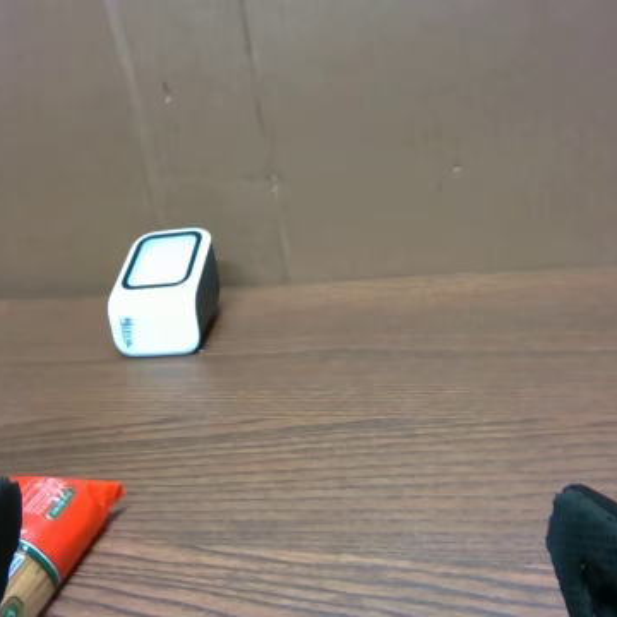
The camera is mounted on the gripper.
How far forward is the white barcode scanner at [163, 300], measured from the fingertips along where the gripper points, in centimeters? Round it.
40 centimeters
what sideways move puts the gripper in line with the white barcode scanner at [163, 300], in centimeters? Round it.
left 12 centimeters
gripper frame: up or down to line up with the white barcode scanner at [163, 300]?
down
